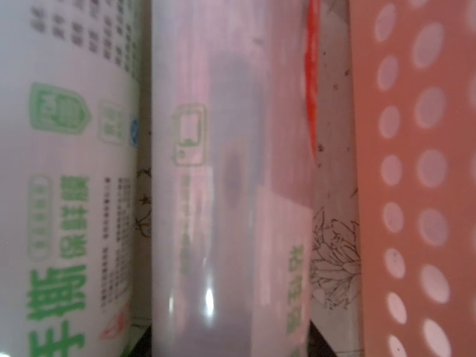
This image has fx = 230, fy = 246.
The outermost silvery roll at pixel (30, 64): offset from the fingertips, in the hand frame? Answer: 0.043 m to the left, 0.089 m up, 0.008 m back
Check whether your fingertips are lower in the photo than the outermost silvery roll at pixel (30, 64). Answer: yes
